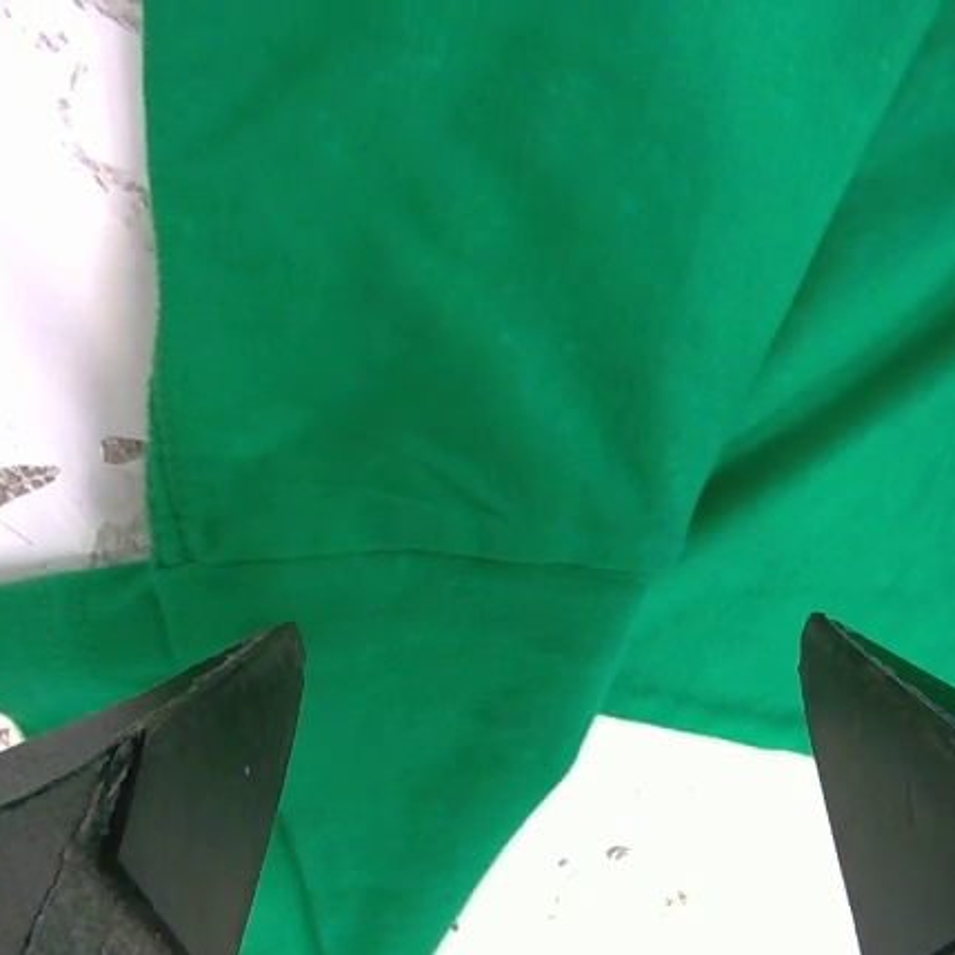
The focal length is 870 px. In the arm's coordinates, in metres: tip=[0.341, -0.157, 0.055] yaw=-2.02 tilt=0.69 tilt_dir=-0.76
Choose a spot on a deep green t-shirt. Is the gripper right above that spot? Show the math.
Deep green t-shirt: at (611, 338)
Spot straight below the gripper: (501, 580)
Error right in the image ~ 0.023 m
Error up in the image ~ 0.051 m
Image right, in the arm's axes = (cos(yaw), sin(yaw)) = (cos(-2.02), sin(-2.02)) = (-0.434, -0.901)
Image up, in the arm's axes = (-sin(yaw), cos(yaw)) = (0.901, -0.434)
Move = error right * image right + error up * image up = 0.023 * (-0.434, -0.901) + 0.051 * (0.901, -0.434) = (0.036, -0.043) m
New position = tip + move = (0.341, -0.157) + (0.036, -0.043) = (0.377, -0.200) m
Distance to move = sqrt(0.036**2 + (-0.043)**2) = 0.056 m
Lined up (within 0.02 m)? 0.056 >= 0.02, so no
